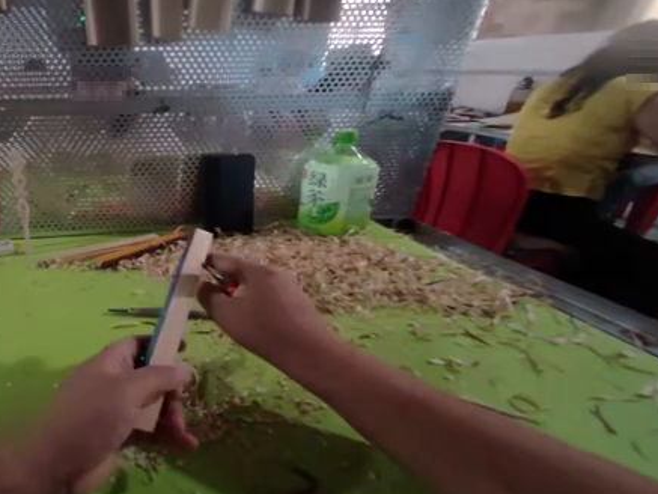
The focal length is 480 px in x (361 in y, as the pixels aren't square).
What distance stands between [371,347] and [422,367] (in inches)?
1.77

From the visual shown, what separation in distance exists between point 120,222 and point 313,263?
31.9 cm

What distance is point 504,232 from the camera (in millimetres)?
1916

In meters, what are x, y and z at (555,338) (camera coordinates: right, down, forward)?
(0.200, 0.116, 0.608)

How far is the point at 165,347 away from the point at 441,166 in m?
1.793

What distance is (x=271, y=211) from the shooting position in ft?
2.939

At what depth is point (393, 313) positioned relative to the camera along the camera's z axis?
23.67 inches

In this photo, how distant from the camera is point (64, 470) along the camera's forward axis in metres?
0.224

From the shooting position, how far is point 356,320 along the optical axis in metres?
0.571

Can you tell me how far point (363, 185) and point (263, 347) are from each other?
1.582ft

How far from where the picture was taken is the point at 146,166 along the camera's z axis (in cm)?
72.9

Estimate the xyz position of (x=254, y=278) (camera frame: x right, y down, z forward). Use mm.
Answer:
(-52, 31, 372)

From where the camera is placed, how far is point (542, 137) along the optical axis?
1.944m

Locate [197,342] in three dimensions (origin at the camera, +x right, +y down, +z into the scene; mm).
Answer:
(-120, 125, 469)

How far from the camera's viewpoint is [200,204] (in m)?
0.753

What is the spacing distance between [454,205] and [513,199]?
0.183 m

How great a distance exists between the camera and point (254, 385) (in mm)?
427
